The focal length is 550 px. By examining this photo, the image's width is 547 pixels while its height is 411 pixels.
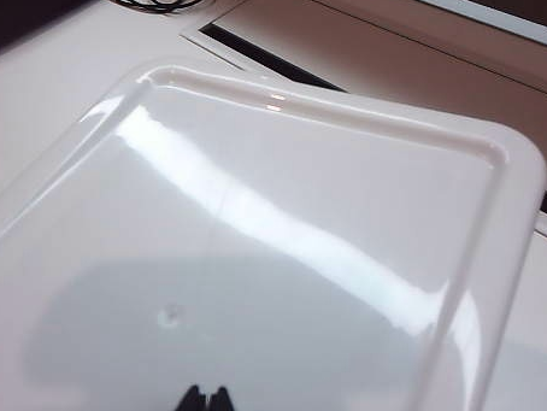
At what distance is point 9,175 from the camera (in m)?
0.395

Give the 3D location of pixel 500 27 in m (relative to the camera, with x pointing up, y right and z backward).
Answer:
(0.136, 0.173, -0.423)

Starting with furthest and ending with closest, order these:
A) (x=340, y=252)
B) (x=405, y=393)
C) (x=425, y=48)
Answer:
1. (x=425, y=48)
2. (x=340, y=252)
3. (x=405, y=393)

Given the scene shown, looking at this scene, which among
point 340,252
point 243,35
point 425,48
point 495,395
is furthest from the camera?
point 243,35

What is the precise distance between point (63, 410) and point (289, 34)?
0.402 m

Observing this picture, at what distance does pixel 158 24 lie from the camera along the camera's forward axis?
50.2cm

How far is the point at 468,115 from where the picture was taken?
1.232 ft

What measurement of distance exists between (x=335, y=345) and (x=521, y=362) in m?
0.190

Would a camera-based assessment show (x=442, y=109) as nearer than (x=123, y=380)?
No

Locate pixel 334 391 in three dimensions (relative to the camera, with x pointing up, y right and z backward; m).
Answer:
(-0.036, 0.012, -0.108)

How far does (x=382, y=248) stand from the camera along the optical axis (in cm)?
12.8

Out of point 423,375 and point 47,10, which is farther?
point 47,10

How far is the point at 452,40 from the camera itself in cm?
42.8

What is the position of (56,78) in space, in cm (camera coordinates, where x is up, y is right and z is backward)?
(10.9, -18.7, -46.6)

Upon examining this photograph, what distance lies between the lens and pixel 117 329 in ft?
0.406

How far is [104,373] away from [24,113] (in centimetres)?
37.9

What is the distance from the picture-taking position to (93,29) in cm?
51.0

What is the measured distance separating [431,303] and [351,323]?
0.058 feet

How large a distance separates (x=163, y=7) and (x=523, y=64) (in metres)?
0.318

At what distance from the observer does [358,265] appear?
0.126m

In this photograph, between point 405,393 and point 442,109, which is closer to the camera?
point 405,393

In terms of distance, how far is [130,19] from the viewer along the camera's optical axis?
513 mm
